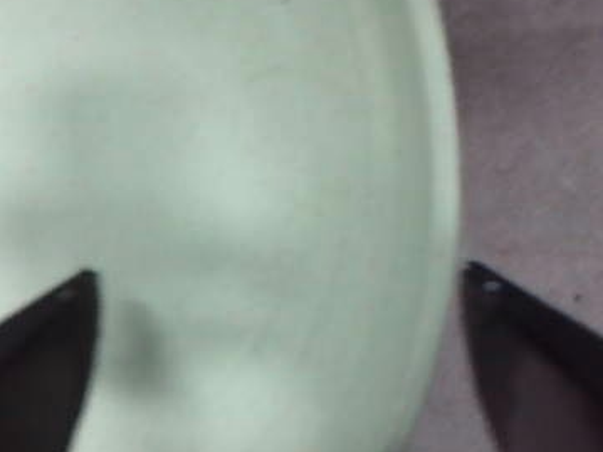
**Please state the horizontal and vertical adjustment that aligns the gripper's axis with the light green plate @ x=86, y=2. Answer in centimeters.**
3.7 centimeters left, then 4.4 centimeters up

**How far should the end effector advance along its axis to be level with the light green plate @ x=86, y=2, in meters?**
0.033 meters

